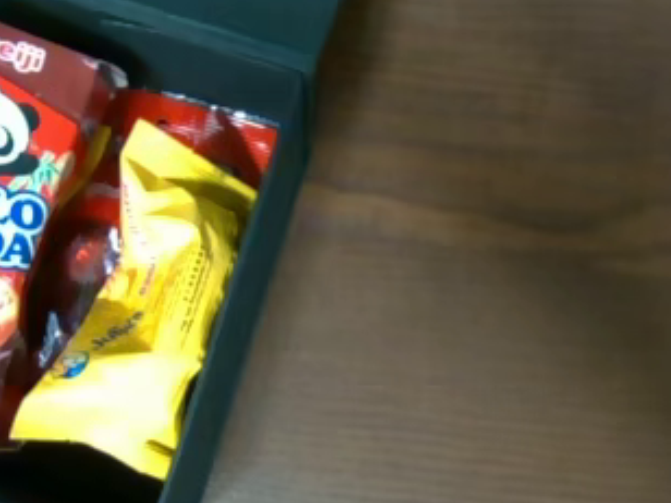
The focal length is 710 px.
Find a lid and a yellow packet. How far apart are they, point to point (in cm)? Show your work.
Lid: at (253, 9), depth ≈ 25.8 cm
Yellow packet: at (103, 403), depth ≈ 24.0 cm
Gap across the image ≈ 15.2 cm
Depth gap = 25.8 − 24.0 = 1.8 cm
Total distance = √(gap across the image² + depth gap²) = √(15.2² + 1.8²) = 15.3 cm
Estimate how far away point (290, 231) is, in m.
0.327
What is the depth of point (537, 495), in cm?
31.9
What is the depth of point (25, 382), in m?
0.254
